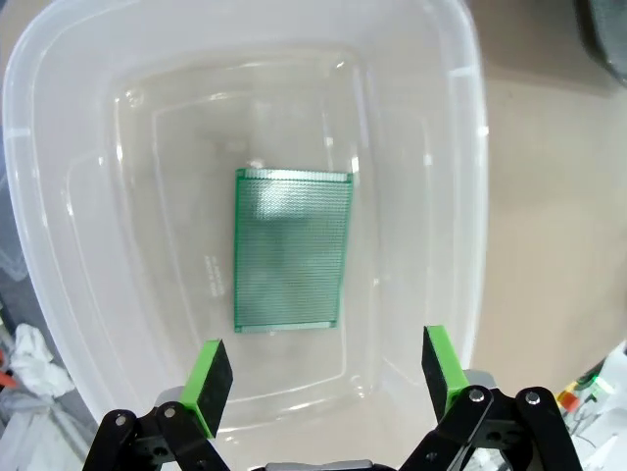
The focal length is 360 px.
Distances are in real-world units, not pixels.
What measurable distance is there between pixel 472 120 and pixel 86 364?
21.9 cm

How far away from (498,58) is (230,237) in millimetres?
266

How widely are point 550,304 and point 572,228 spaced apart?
94mm

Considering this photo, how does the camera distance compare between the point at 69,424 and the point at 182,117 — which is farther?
the point at 69,424

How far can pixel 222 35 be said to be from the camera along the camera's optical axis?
20.0 cm

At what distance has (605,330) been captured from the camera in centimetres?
42.5

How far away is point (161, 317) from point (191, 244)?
62 mm

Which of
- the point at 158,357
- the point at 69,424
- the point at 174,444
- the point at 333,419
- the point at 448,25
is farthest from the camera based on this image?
the point at 69,424

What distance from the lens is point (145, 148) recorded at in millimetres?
209

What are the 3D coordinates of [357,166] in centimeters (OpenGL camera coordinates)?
(3.1, 5.3, -24.7)

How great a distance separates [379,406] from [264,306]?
0.165m

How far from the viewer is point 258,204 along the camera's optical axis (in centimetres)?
23.7

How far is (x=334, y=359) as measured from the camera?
0.950 ft

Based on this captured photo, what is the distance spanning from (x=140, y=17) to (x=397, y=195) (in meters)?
0.224

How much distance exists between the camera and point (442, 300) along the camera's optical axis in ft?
0.696

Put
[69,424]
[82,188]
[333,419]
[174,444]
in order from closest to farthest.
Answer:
1. [174,444]
2. [82,188]
3. [333,419]
4. [69,424]

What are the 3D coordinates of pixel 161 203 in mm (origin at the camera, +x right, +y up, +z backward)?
(-101, 25, -222)

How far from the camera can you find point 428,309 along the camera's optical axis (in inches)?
8.90

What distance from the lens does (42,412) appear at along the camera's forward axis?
1156mm

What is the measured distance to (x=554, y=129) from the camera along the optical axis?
28.5 centimetres

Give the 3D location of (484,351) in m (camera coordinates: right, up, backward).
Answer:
(0.184, -0.119, -0.340)

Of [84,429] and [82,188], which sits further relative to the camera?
[84,429]

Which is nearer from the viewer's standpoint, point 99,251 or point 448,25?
point 448,25
